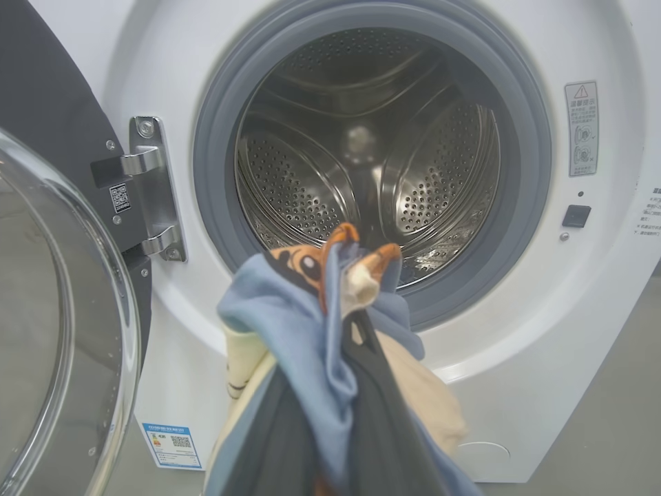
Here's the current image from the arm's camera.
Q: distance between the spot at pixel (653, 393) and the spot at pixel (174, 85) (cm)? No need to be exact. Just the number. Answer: 101
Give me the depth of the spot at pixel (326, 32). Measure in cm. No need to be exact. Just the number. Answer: 25
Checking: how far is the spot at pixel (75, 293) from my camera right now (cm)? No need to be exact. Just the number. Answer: 22
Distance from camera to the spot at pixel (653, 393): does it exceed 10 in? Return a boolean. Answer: true
